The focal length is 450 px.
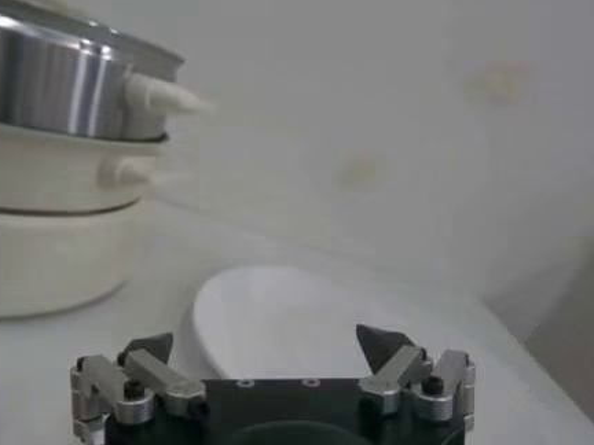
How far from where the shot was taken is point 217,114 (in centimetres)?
71.0

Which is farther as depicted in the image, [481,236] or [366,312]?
[481,236]

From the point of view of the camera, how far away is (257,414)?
5.84 inches

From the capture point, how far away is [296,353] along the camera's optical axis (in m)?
0.408

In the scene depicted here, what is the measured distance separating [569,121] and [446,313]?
1.138 ft

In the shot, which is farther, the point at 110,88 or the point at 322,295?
the point at 322,295

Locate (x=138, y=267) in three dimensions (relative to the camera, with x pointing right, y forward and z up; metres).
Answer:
(-0.176, 0.485, -0.050)

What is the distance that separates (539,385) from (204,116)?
0.572 metres

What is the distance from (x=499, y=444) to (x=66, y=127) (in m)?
0.394

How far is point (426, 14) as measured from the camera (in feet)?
2.240

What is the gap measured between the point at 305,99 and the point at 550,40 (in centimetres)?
35.7

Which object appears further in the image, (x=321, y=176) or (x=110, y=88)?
(x=321, y=176)

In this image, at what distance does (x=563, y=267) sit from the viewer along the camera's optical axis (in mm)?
779

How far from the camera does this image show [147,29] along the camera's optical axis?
694 mm

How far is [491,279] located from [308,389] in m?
0.694

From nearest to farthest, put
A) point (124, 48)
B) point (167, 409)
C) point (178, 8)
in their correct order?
point (167, 409)
point (124, 48)
point (178, 8)

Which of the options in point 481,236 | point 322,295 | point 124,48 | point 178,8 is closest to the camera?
point 124,48

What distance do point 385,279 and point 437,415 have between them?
0.578 m

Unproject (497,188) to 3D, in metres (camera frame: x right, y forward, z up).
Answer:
(0.310, 0.745, 0.052)

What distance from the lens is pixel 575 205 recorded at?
75.4 centimetres

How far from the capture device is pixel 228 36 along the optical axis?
69.0 centimetres

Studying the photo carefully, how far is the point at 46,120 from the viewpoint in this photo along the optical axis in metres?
0.278

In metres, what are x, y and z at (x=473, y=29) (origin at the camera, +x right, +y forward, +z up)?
(0.252, 0.689, 0.278)
